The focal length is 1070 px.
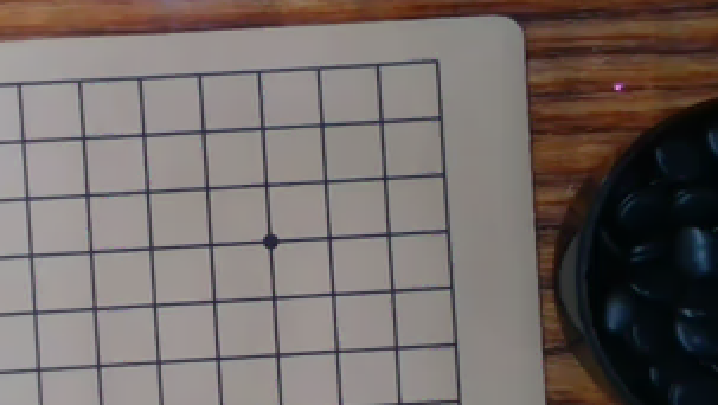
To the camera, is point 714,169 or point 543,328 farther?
point 543,328

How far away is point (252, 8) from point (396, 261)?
0.12 metres

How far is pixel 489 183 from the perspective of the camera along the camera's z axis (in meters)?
0.43

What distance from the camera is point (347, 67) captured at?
0.43 metres

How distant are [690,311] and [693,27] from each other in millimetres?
118

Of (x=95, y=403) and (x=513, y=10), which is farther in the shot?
(x=513, y=10)

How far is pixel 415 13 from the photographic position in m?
0.43

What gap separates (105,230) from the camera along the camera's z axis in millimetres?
416

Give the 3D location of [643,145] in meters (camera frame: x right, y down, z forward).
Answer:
(0.101, -0.020, 0.394)

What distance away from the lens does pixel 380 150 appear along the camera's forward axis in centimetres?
42.9

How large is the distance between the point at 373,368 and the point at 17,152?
16.4 centimetres

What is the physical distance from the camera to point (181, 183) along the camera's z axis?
420 millimetres

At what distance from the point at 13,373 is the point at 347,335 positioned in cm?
13.2

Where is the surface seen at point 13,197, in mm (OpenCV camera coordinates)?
(-136, -2, 413)

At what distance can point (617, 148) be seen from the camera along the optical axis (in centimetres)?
43.8

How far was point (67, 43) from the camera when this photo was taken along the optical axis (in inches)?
16.53

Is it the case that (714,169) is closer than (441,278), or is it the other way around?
(714,169)

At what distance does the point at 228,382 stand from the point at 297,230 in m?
0.07

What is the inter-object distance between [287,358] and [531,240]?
0.11m

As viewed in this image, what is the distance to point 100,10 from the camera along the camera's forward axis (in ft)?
1.39

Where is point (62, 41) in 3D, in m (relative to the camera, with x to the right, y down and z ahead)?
(-0.117, -0.063, 0.420)
